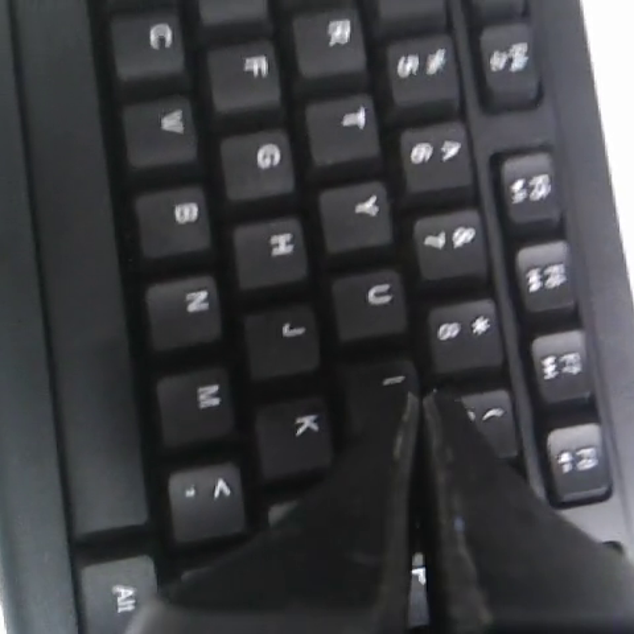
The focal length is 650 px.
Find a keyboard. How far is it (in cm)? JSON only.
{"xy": [334, 221], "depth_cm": 13.7}
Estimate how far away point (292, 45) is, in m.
0.140
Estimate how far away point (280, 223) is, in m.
0.136
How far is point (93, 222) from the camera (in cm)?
13.6
